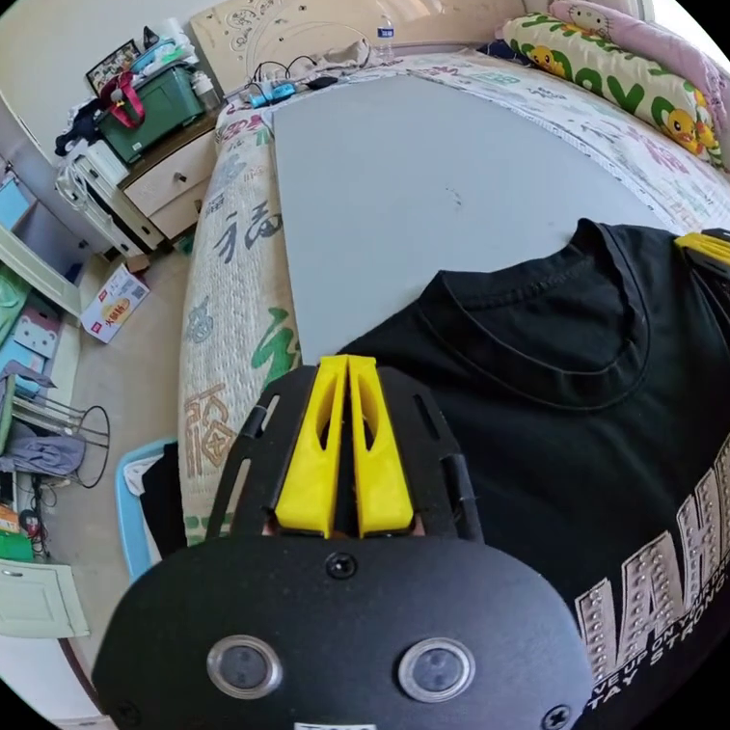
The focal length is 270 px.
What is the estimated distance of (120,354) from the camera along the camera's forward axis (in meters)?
0.95

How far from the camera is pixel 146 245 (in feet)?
3.40

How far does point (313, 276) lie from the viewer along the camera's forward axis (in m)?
0.23

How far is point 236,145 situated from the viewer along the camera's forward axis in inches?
19.78

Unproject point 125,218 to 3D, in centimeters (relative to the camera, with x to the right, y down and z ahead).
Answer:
(-115.7, -70.5, 86.2)

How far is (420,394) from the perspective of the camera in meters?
0.10

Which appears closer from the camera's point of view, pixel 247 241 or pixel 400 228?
pixel 400 228

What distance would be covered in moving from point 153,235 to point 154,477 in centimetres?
128.1

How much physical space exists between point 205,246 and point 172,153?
0.91 m

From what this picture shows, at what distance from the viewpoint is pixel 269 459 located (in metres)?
0.07

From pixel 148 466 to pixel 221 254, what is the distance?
17.34 inches

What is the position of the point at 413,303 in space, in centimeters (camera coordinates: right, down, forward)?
(3.5, -4.5, 19.2)

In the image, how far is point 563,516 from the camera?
118 mm

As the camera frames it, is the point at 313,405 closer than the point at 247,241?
Yes

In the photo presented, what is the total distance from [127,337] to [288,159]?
1.21m

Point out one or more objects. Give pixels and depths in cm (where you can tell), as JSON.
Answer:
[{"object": "patterned bedspread", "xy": [221, 306], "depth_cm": 27.2}, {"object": "green bin", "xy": [148, 105]}, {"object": "blue basket", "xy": [130, 518]}, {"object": "grey board", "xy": [422, 181], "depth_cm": 26.5}, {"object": "black short sleeve", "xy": [585, 402], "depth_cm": 13.5}]

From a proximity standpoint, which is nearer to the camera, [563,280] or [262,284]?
[563,280]

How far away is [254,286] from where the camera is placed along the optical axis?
0.875 ft
